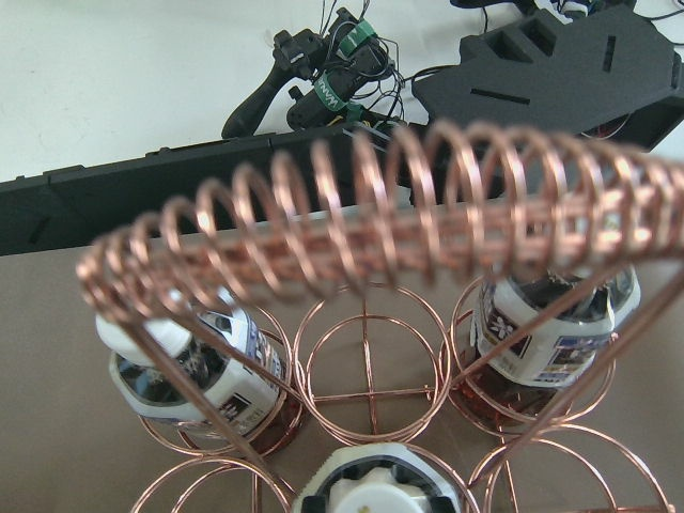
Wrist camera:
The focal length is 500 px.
I'd like the distance from the camera to the spot at x=555, y=248. Reply in plain English. 120 millimetres.
Depth reading at the spot at x=593, y=104? Reply in plain English. Depth: 441 millimetres.
I want the one farther from the camera, the spot at x=114, y=202 or the spot at x=238, y=275. Reply in plain English. The farther one is the spot at x=114, y=202.
